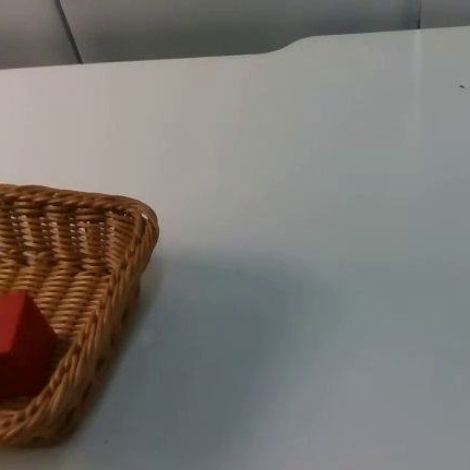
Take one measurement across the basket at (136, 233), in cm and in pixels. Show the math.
Physical span ≈ 18.1 cm
Edges: (65, 190), (65, 436)
Span in pixels = 436 - 190 = 246 px
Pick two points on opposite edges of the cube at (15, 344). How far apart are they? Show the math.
Physical span ≈ 6.9 cm
Edges: (15, 292), (15, 399)
Span in pixels = 399 - 292 = 107 px
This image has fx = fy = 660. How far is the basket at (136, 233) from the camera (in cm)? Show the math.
Distance from the camera = focal length · physical span / span in pixels = 660 · 18.1 / 246 = 48.6 cm
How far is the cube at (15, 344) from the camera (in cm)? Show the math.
Distance from the camera = focal length · physical span / span in pixels = 660 · 6.9 / 107 = 42.6 cm
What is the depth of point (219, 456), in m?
0.422
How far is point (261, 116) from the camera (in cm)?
65.7
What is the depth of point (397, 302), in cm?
49.3
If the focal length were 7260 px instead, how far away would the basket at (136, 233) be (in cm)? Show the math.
Distance from the camera = focal length · physical span / span in pixels = 7260 · 18.1 / 246 = 534.2 cm
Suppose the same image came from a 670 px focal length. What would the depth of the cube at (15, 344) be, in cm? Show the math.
Distance from the camera = focal length · physical span / span in pixels = 670 · 6.9 / 107 = 43.2 cm
